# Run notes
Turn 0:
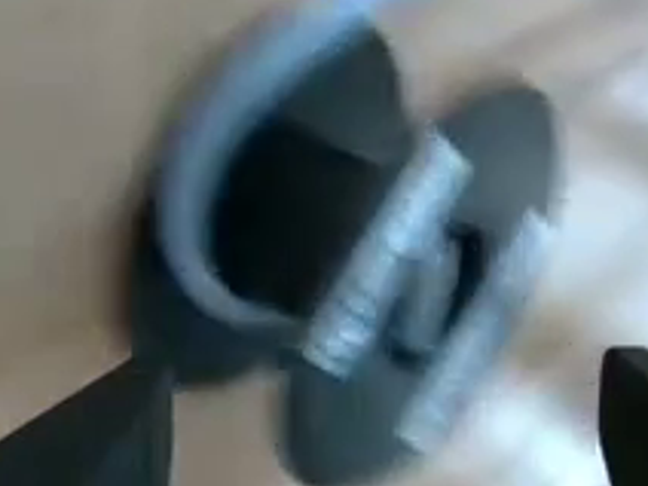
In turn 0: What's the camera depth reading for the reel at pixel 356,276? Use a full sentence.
From where the picture was taken, the reel at pixel 356,276 is about 170 millimeters away.
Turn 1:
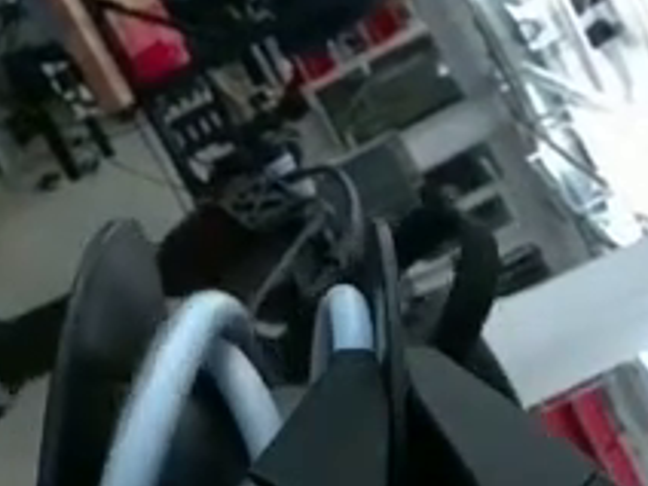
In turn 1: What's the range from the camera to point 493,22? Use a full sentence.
The range from the camera to point 493,22 is 5317 millimeters.
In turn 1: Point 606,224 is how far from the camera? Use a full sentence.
Point 606,224 sits 5463 millimeters from the camera.
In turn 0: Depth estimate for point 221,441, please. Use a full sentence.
The camera is separated from point 221,441 by 192 millimeters.
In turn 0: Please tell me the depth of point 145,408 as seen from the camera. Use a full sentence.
The camera sees point 145,408 at a depth of 89 millimeters.
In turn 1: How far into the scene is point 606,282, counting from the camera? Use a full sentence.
Point 606,282 appears at a camera distance of 5156 millimeters.
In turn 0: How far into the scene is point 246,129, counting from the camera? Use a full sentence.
The depth of point 246,129 is 150 millimeters.
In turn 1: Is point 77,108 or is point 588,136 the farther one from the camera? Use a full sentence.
Between point 77,108 and point 588,136, the object deeper in the scene is point 588,136.
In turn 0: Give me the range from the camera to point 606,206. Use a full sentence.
Seen from the camera, point 606,206 lies at a depth of 301 millimeters.
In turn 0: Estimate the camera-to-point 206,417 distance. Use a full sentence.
Point 206,417 has a depth from the camera of 184 millimeters.
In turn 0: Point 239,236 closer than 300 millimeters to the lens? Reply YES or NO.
YES
